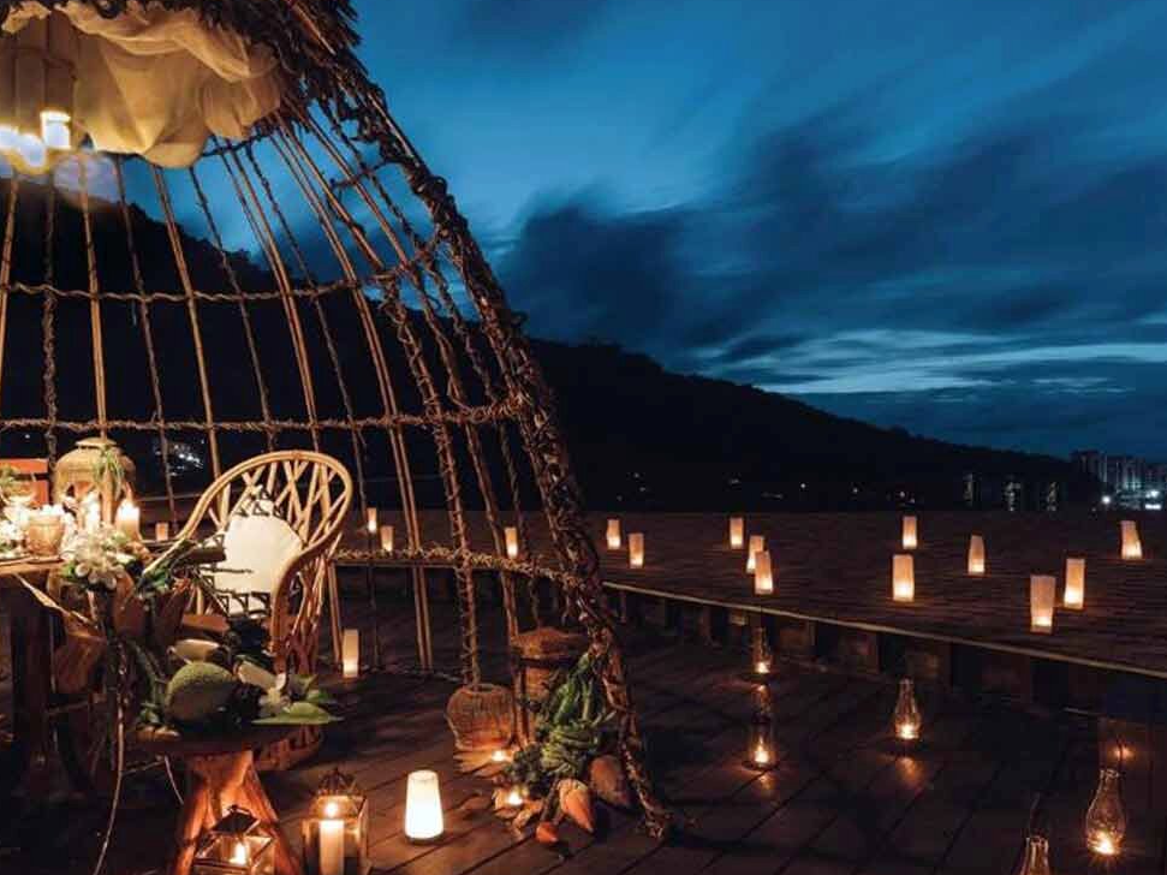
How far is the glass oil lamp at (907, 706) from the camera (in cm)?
394.1
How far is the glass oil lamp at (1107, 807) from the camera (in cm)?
286.7
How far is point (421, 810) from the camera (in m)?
3.049
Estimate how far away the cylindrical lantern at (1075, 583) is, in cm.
461.7
